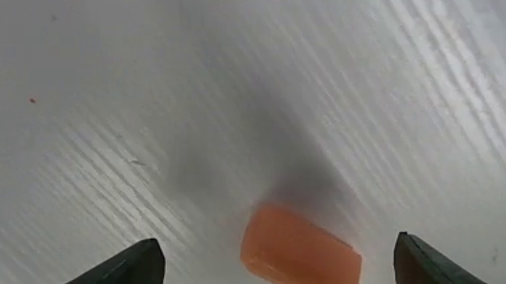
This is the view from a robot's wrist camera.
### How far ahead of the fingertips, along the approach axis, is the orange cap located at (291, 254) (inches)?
0.5 inches from the fingertips.

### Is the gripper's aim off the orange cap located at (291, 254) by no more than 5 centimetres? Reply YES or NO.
YES

